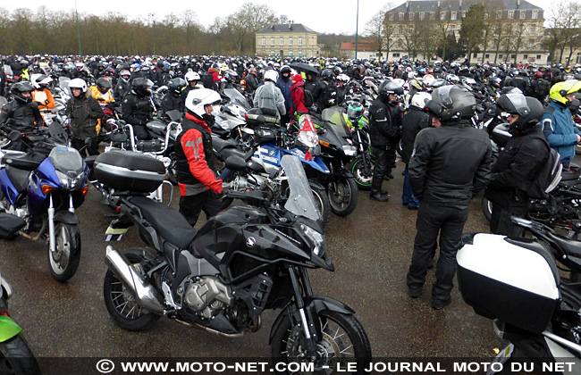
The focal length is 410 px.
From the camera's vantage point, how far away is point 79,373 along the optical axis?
289 cm

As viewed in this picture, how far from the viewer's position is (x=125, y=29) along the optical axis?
201ft

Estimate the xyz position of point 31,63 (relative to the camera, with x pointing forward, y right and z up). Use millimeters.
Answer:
(25203, -15733, 7527)

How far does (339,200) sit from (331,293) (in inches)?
86.6

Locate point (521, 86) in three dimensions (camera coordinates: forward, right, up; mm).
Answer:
(13859, 7725, 3392)

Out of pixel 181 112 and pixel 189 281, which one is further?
pixel 181 112

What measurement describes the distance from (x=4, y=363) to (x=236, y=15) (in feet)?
250

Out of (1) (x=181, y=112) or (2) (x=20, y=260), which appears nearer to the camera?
(2) (x=20, y=260)

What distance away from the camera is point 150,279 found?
3.13 metres

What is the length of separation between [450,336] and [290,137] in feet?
11.1

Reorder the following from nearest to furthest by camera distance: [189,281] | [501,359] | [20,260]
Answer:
[501,359] < [189,281] < [20,260]

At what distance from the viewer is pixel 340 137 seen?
6.01 metres

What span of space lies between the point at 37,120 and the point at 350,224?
217 inches

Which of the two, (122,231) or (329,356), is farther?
(122,231)

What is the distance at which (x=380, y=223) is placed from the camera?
18.9 ft

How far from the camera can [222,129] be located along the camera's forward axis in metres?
7.83

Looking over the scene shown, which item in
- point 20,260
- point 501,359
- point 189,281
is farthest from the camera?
point 20,260

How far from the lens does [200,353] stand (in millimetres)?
3105

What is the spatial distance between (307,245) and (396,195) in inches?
192

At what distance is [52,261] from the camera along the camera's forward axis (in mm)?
4074

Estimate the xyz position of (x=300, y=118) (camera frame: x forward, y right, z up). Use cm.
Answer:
(566, 14, 95)

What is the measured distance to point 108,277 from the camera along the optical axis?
336cm

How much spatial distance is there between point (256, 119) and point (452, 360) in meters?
4.01
